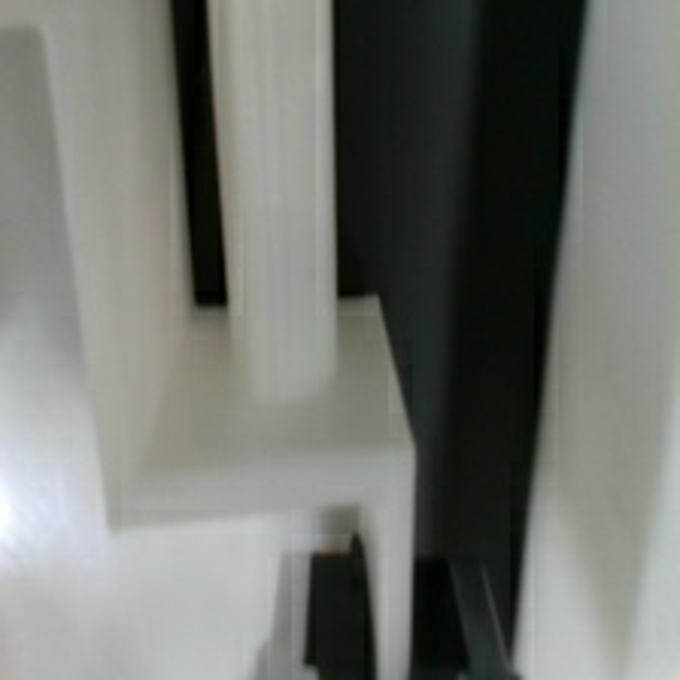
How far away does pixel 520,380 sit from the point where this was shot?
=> About 0.093 m.
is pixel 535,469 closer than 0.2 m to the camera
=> yes
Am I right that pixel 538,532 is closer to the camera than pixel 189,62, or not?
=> no
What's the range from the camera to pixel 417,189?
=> That's 0.082 m.
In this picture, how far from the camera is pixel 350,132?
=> Roughly 0.079 m from the viewpoint.
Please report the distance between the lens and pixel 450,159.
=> Somewhere near 0.082 m.
